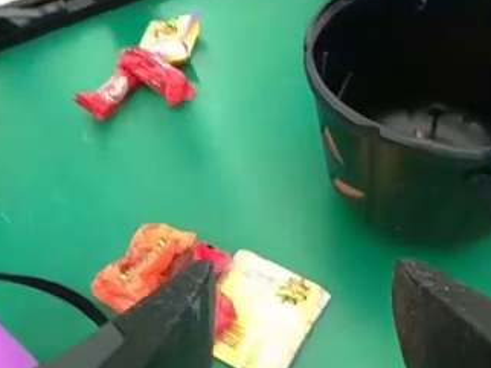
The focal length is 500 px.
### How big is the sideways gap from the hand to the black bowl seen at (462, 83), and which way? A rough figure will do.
right: 15 centimetres

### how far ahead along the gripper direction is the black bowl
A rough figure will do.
31 centimetres

